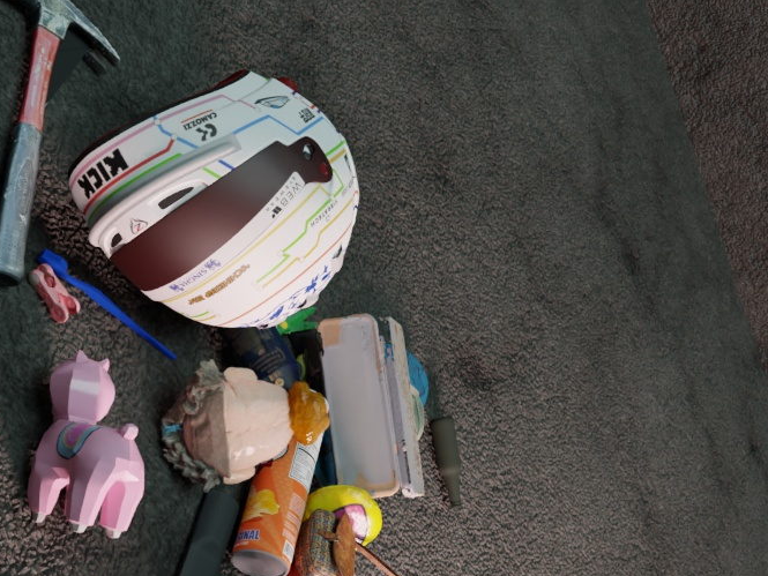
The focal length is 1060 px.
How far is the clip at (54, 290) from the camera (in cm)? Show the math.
Edges: (33, 269), (71, 318)
Physical size ≈ 5.9 cm
Size in pixels = √((71 - 33)² + (318 - 269)²) = 62 px
Distance from the camera = focal length · physical size / size in pixels = 1060 · 5.9 / 62 = 100.9 cm
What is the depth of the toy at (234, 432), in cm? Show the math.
Edges: (161, 422), (329, 422)
Physical size ≈ 17.2 cm
Size in pixels = 329 - 161 = 168 px
Distance from the camera = focal length · physical size / size in pixels = 1060 · 17.2 / 168 = 108.5 cm
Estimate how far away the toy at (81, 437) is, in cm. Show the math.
Edges: (109, 362), (72, 531)
Physical size ≈ 15.3 cm
Size in pixels = √((109 - 72)² + (531 - 362)²) = 173 px
Distance from the camera = focal length · physical size / size in pixels = 1060 · 15.3 / 173 = 93.7 cm
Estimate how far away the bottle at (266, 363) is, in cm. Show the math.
Edges: (222, 329), (301, 379)
Physical size ≈ 10.1 cm
Size in pixels = √((301 - 222)² + (379 - 329)²) = 93 px
Distance from the camera = focal length · physical size / size in pixels = 1060 · 10.1 / 93 = 115.1 cm
